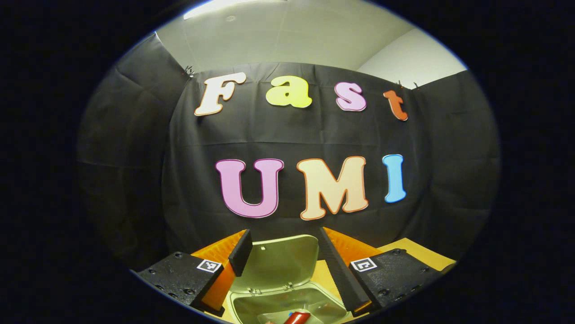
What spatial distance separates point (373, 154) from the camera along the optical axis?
592mm

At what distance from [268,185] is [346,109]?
21.22 inches

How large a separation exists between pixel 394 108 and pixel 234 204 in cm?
103.8

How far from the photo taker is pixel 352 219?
1.883 feet

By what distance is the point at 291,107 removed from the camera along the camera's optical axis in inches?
23.21

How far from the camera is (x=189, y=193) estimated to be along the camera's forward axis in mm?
550

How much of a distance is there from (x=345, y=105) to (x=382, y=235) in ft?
2.65

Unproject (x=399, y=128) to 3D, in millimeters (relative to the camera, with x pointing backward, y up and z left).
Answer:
(-607, 244, -645)

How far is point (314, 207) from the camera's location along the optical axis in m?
0.56

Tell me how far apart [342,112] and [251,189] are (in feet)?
1.86

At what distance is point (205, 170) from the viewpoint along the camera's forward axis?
556 millimetres

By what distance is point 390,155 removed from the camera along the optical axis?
23.38 inches

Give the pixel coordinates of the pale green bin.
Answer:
(287,305)

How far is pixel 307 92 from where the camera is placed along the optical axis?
0.60 m

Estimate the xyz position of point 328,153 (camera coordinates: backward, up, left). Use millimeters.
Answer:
(-583, 62, -177)
